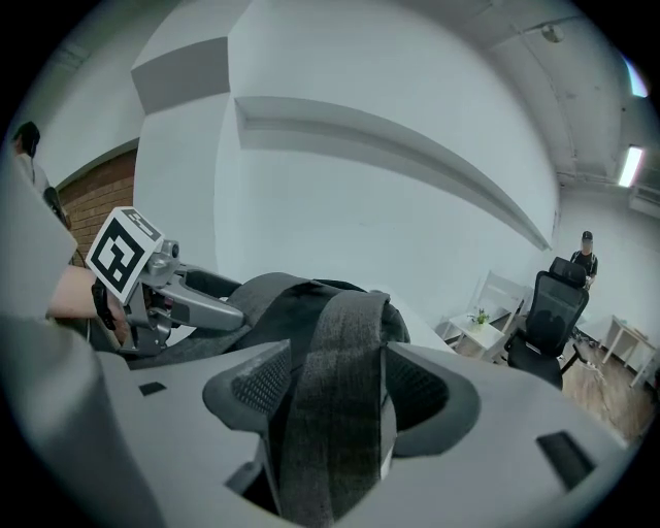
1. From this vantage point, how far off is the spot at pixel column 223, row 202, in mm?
470
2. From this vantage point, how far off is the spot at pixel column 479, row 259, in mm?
1098
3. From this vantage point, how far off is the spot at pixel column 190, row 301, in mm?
124
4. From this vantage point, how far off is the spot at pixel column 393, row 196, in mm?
735
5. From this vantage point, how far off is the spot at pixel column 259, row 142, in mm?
520
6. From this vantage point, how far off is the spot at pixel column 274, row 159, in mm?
560
